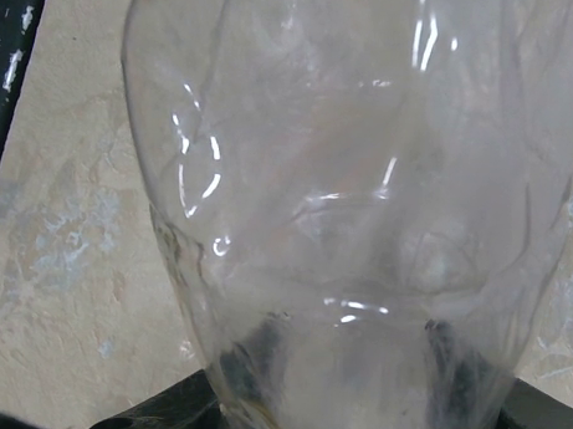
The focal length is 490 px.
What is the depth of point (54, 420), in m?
0.236
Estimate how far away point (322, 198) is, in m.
0.228
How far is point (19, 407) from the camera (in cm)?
23.5
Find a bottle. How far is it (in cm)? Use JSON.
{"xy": [357, 218], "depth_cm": 22.8}
